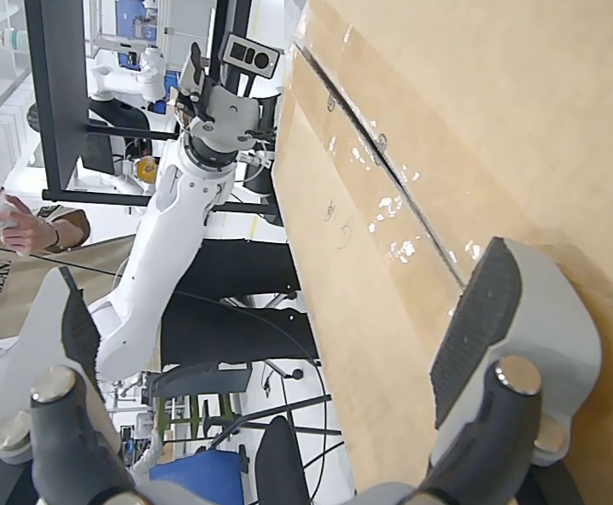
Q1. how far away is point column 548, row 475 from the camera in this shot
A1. 82 mm, roughly.

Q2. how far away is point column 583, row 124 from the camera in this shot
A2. 83 mm, roughly.

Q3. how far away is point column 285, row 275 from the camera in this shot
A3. 1060 mm, roughly.

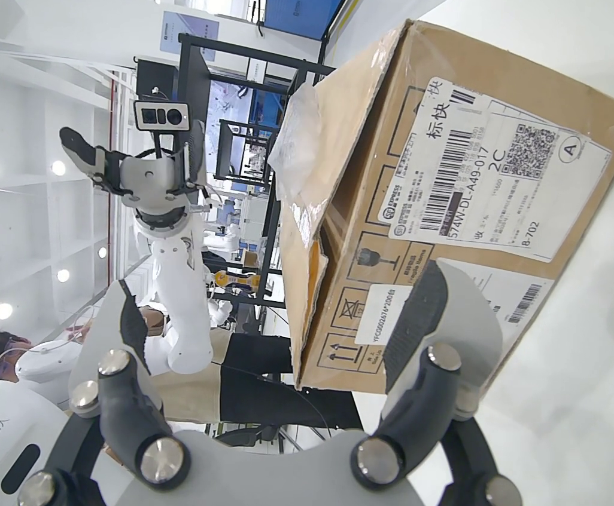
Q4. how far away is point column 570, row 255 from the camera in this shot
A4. 199 mm, roughly.

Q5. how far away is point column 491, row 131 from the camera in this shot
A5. 157 mm, roughly.

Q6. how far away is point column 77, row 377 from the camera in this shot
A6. 73 mm, roughly.

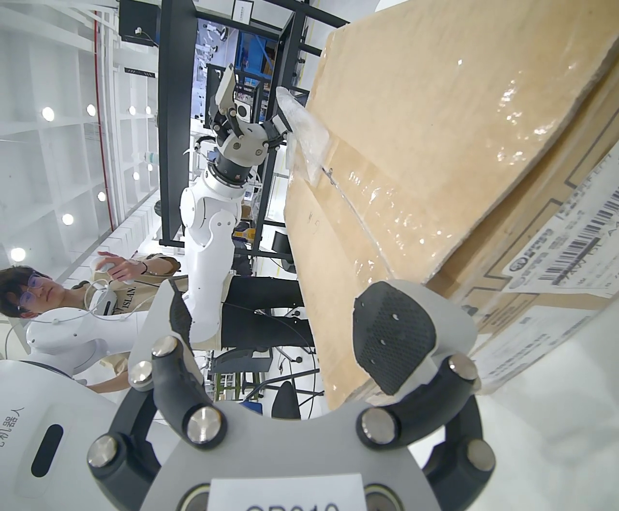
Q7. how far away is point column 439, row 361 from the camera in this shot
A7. 70 mm, roughly.

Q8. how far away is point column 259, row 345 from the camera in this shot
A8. 978 mm, roughly.

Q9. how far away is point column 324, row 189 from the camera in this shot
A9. 221 mm, roughly.

